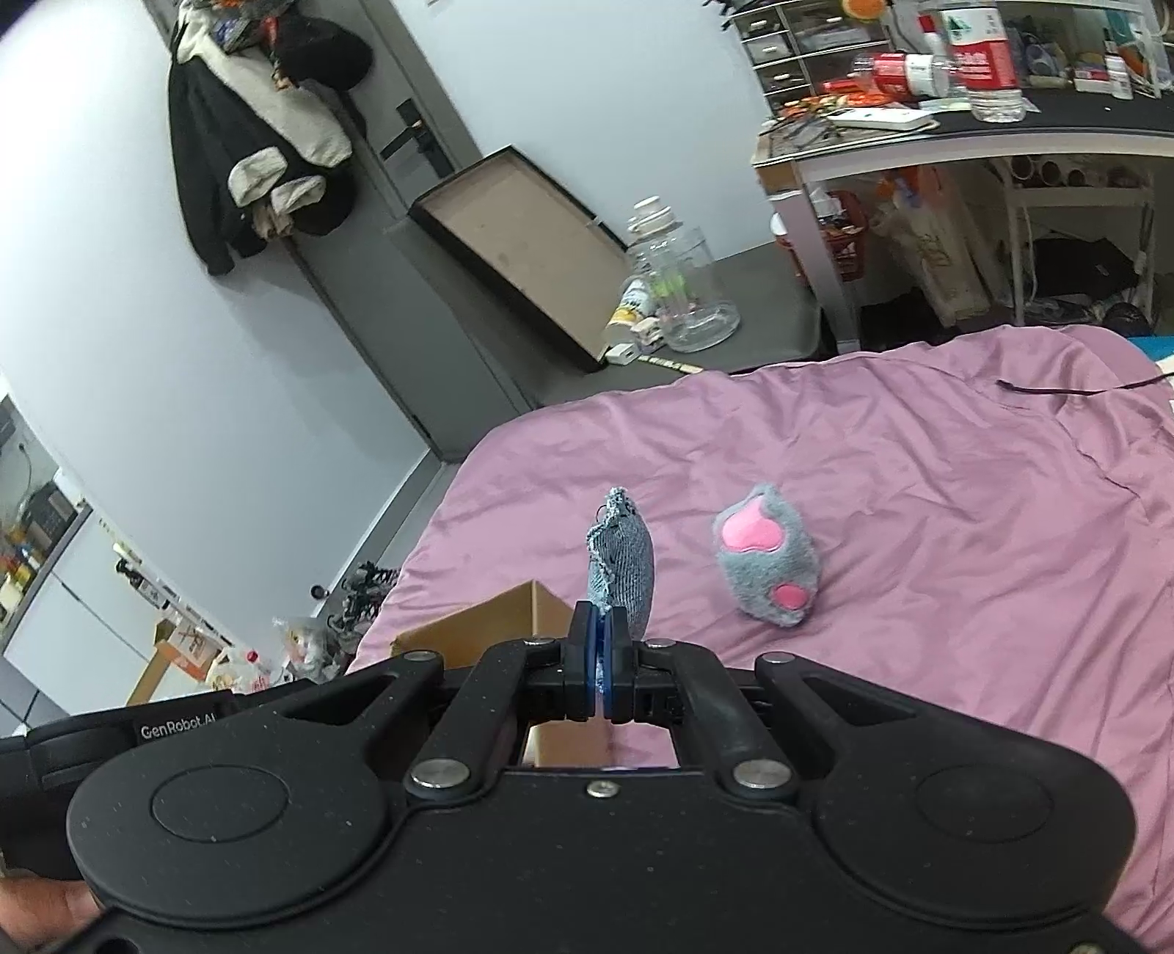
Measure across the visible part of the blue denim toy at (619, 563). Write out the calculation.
Actual size ≈ 1.9 cm
Edges: (589, 565), (654, 562)
Size in pixels = sqrt((654 - 589)^2 + (565 - 562)^2) = 65 px
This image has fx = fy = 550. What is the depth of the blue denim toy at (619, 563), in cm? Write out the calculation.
Distance = focal length * actual size / size in pixels = 550 * 1.9 / 65 = 16.1 cm
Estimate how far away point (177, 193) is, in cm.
100.5
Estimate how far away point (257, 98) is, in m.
0.811
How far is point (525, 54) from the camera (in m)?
0.804
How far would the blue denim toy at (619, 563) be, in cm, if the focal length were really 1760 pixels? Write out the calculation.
Distance = focal length * actual size / size in pixels = 1760 * 1.9 / 65 = 51.4 cm
